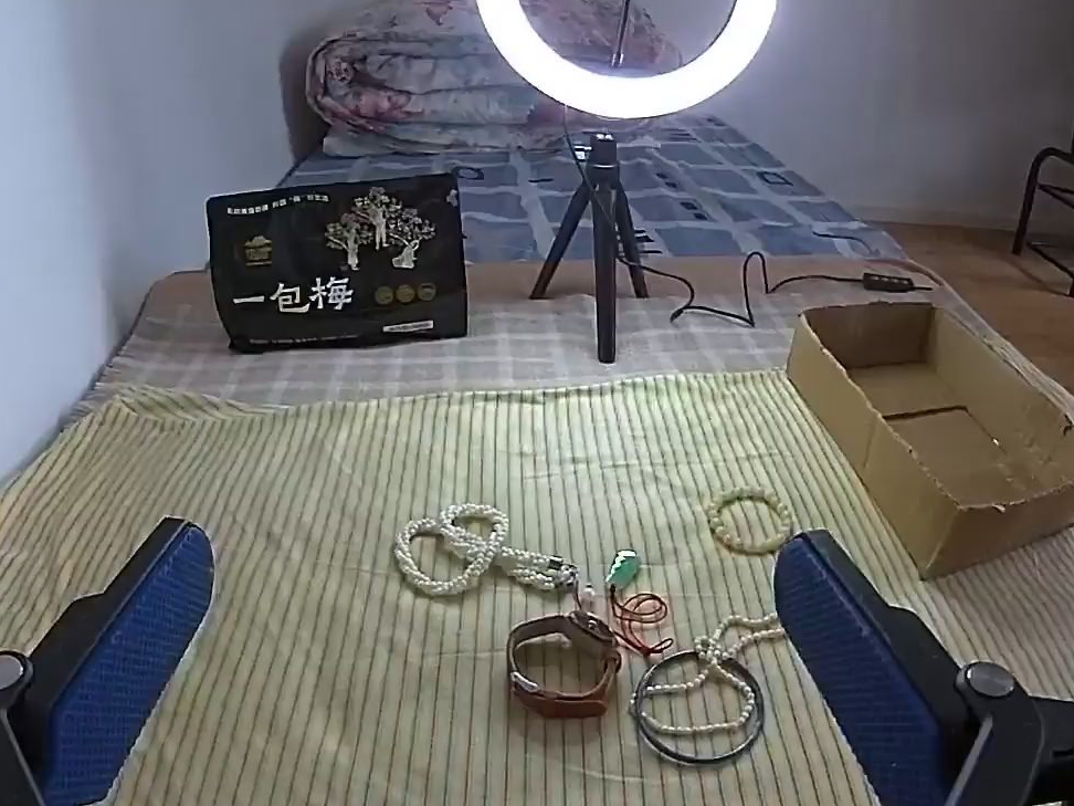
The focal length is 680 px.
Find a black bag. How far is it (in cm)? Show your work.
Pixel: (333, 259)
Endpoints: (212, 276), (464, 253)
Size in pixels = √((464 - 212)² + (276 - 253)²) = 253 px
Physical size ≈ 23.7 cm
Distance from the camera = focal length · physical size / size in pixels = 680 · 23.7 / 253 = 63.7 cm
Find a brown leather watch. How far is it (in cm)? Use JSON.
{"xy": [579, 629], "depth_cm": 33.4}
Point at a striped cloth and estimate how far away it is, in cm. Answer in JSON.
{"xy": [339, 778], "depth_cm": 27.3}
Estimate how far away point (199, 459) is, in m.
0.478
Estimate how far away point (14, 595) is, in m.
0.343
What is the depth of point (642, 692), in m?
0.312
